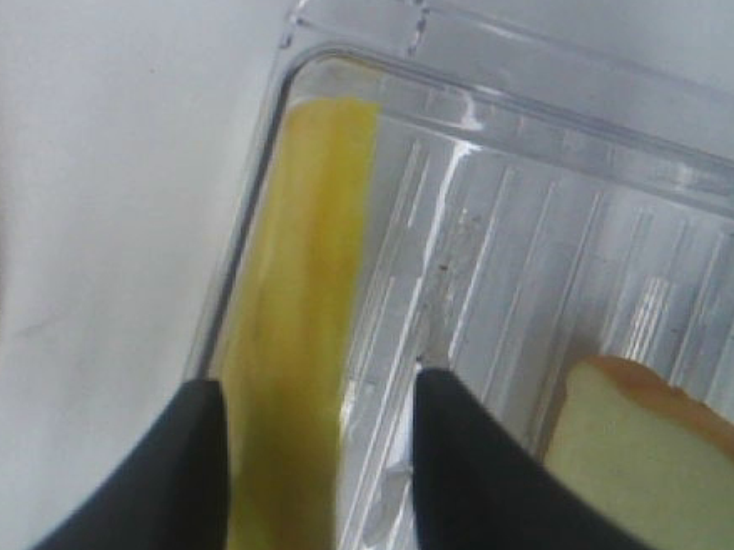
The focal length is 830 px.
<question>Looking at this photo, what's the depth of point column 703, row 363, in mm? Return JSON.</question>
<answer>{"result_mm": 208}</answer>
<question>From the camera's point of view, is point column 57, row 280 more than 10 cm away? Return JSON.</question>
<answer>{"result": true}</answer>
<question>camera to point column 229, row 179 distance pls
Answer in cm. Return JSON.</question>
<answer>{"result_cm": 17.6}</answer>
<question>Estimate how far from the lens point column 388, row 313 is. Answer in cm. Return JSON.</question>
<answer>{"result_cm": 18.9}</answer>
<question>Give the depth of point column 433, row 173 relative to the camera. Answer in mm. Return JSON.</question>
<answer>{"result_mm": 184}</answer>
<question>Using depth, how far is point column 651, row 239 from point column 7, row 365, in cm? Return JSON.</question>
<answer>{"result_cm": 14.6}</answer>
